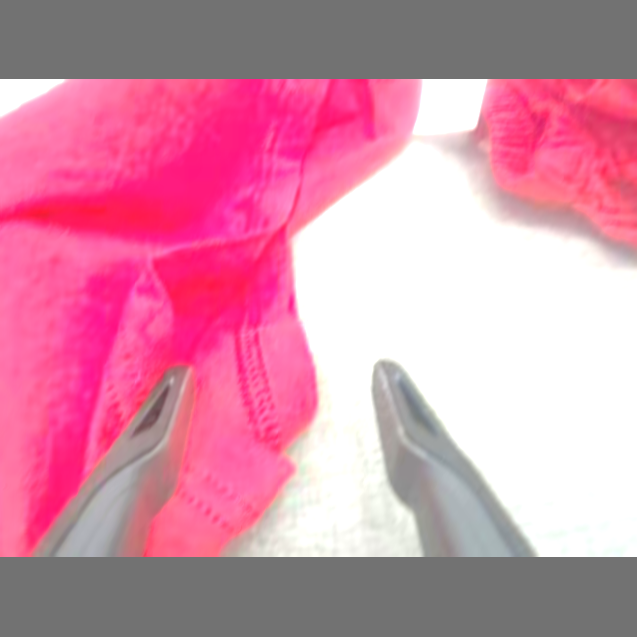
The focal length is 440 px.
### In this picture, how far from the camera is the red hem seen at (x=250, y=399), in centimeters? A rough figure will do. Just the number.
11

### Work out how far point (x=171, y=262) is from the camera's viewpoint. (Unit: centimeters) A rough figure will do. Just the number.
11

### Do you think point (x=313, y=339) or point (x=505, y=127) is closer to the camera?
point (x=313, y=339)

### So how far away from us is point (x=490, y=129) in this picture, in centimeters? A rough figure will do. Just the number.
16

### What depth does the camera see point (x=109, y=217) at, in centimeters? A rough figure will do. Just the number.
12

